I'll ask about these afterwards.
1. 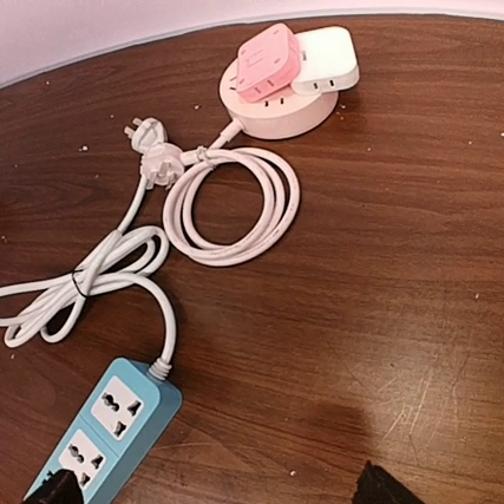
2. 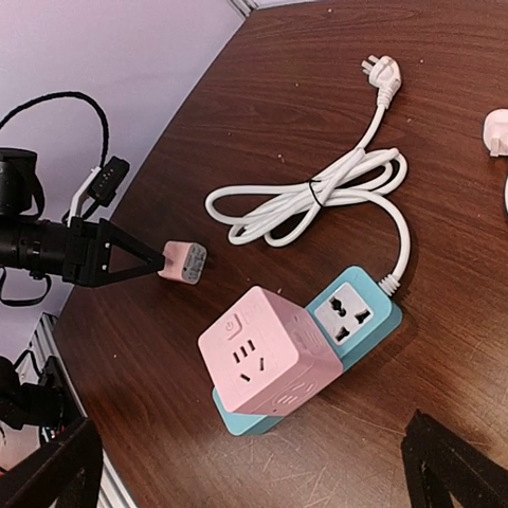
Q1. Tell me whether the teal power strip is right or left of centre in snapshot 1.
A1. left

